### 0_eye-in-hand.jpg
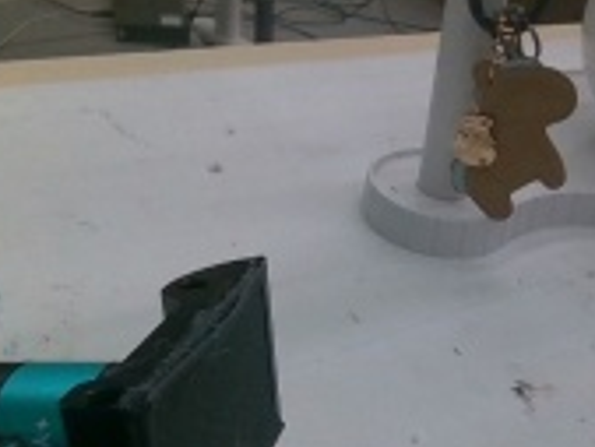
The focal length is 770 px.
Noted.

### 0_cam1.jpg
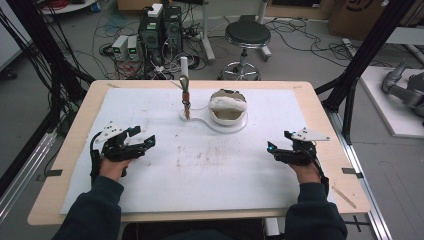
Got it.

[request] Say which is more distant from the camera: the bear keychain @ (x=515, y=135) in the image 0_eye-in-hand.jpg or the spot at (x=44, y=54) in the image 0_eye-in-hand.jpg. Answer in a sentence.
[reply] Checking the bear keychain @ (x=515, y=135) in the image 0_eye-in-hand.jpg against the spot at (x=44, y=54) in the image 0_eye-in-hand.jpg, the farther from the camera turns out to be the spot at (x=44, y=54) in the image 0_eye-in-hand.jpg.
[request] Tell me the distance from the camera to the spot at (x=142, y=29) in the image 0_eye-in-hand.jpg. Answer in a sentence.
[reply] Seen from the camera, the spot at (x=142, y=29) in the image 0_eye-in-hand.jpg lies at a depth of 2190 mm.
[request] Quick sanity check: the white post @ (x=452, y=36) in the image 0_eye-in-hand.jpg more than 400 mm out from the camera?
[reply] No.
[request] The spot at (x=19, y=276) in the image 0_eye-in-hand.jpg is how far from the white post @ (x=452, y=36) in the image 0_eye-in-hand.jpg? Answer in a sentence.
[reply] A straight line from the white post @ (x=452, y=36) in the image 0_eye-in-hand.jpg to the spot at (x=19, y=276) in the image 0_eye-in-hand.jpg would be 156 mm long.
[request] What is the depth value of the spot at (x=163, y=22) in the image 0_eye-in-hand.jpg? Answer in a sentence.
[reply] The spot at (x=163, y=22) in the image 0_eye-in-hand.jpg is at a depth of 2205 mm.
